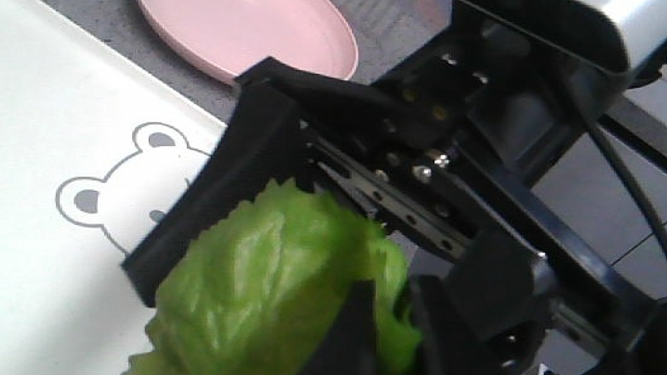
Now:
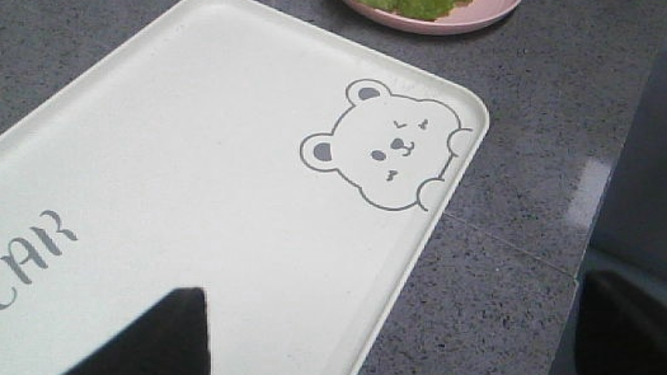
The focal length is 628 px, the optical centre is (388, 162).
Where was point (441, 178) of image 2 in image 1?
hidden
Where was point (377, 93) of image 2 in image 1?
[172, 142]
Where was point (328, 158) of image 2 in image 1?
[93, 210]
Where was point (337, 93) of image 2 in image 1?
[122, 132]
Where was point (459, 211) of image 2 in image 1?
hidden
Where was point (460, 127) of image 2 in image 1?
hidden
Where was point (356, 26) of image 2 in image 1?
[162, 59]
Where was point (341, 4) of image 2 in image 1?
[149, 31]
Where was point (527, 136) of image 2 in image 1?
hidden
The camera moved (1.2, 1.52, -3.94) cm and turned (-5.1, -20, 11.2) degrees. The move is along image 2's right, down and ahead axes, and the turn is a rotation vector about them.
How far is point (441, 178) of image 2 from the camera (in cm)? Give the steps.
Match in image 1: hidden, so can't triangulate
Depth ≈ 43.3 cm
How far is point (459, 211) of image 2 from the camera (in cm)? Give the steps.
Match in image 1: hidden, so can't triangulate
Depth ≈ 42.1 cm
